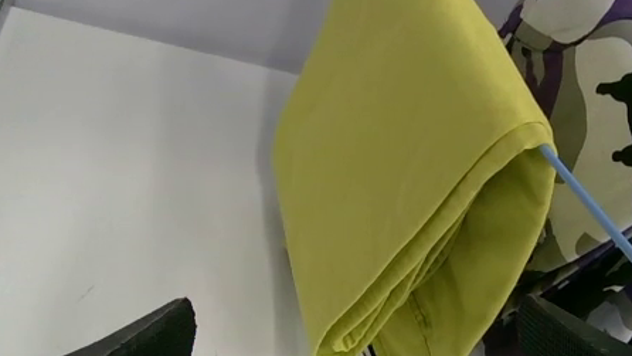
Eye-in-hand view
Are my finger tips less than 20 cm off from the yellow trousers at (413, 183)? (Y/N)
Y
